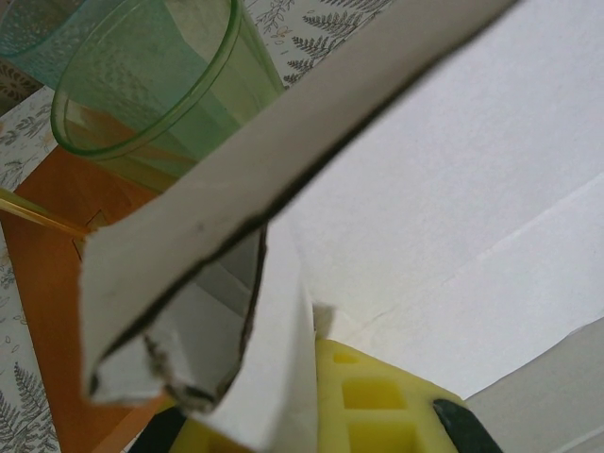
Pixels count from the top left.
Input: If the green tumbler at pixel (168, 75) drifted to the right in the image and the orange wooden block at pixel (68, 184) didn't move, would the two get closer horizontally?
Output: no
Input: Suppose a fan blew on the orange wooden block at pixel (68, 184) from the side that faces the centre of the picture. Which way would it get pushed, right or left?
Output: left
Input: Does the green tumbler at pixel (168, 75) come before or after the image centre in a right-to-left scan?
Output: after
